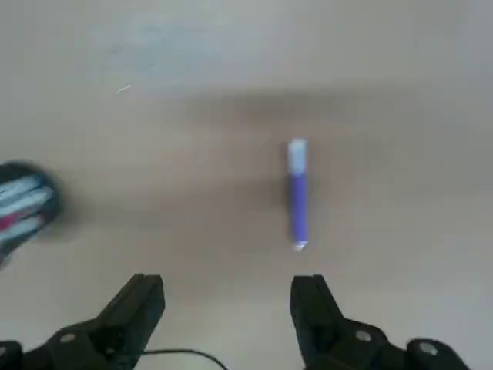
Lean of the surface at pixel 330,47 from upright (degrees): 90
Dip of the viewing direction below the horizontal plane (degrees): 68
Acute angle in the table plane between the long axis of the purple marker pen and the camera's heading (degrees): 4
